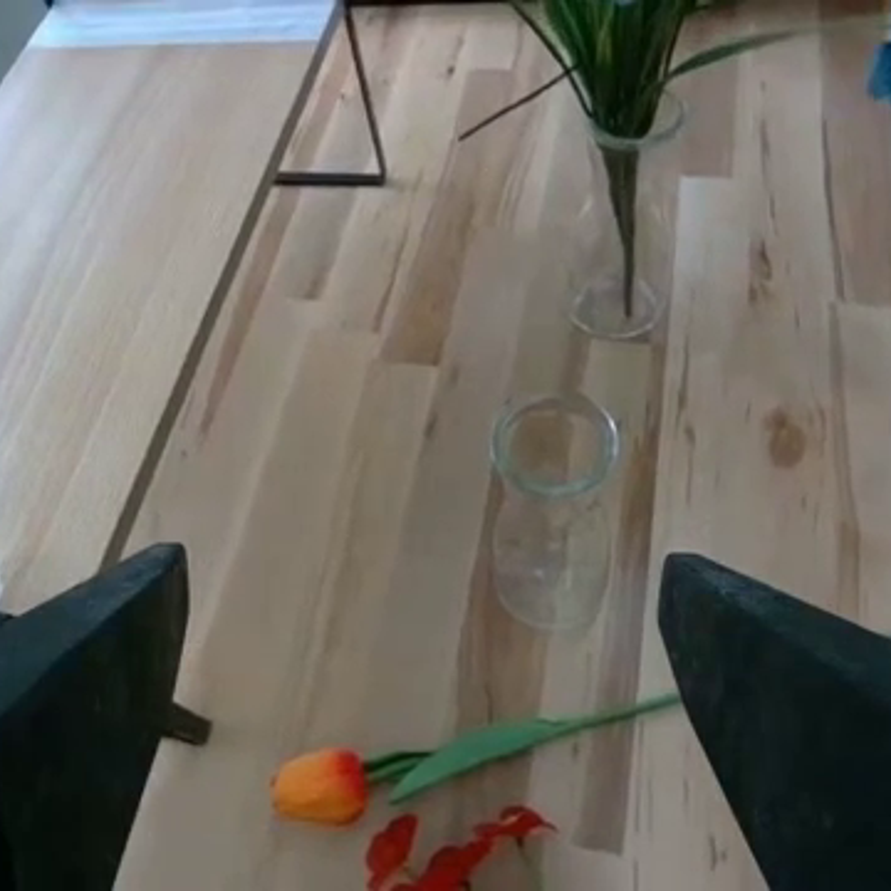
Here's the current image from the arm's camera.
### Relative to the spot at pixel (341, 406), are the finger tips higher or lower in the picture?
Lower

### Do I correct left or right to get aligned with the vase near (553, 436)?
Right

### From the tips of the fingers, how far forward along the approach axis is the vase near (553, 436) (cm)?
20.4 centimeters

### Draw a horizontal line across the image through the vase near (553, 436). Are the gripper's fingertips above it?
No

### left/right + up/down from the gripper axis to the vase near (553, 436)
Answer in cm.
Right 6.4 centimeters, down 4.7 centimeters

